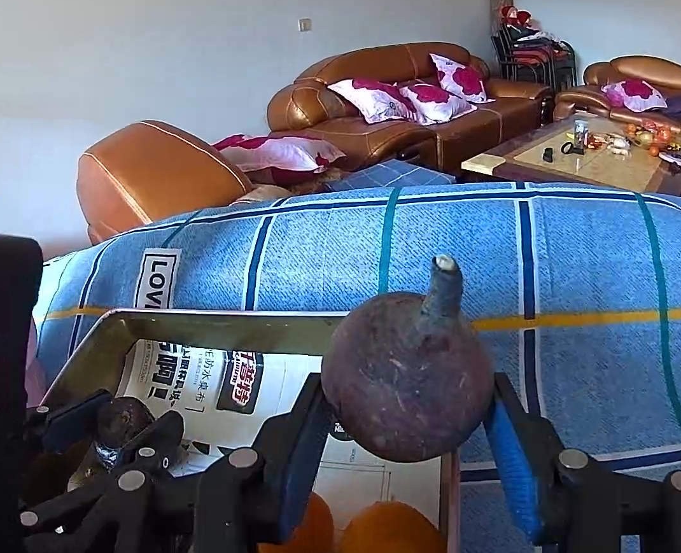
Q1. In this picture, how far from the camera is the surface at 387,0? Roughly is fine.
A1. around 247 centimeters

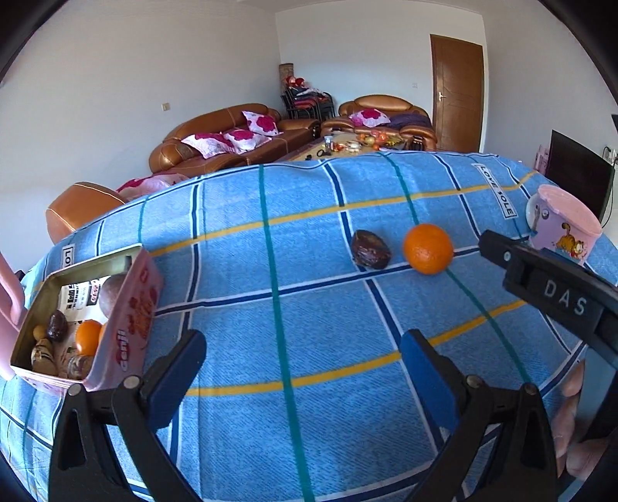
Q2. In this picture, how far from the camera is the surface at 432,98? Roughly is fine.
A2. around 264 centimeters

